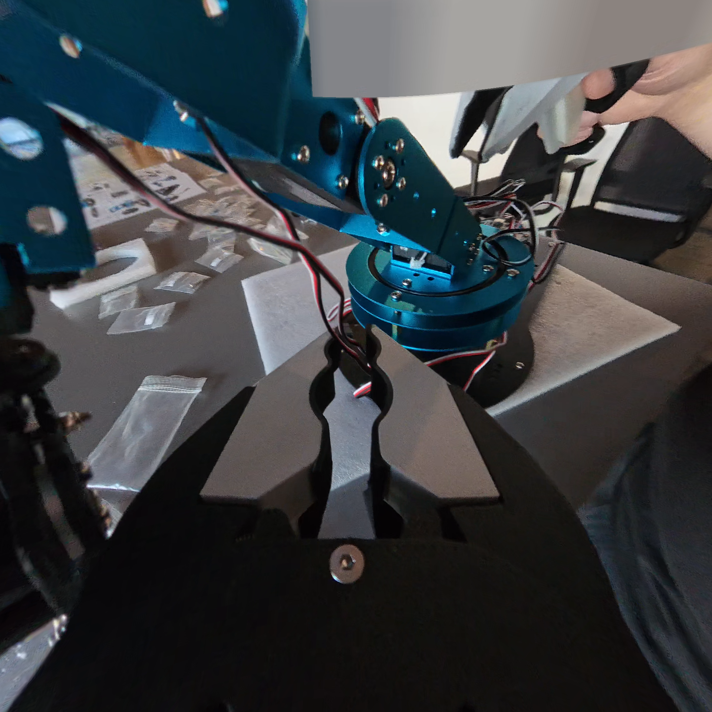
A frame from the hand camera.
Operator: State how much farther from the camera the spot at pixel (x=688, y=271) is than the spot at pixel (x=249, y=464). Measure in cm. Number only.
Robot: 171.7
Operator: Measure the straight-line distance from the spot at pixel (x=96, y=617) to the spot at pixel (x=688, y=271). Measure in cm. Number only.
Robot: 273.0
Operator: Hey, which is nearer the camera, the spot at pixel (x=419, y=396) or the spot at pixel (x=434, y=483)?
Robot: spot at pixel (x=434, y=483)
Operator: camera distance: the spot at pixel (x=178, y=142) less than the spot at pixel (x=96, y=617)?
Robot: No.
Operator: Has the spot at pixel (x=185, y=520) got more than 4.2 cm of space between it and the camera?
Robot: Yes.
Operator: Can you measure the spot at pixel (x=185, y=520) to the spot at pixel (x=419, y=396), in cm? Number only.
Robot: 6.5
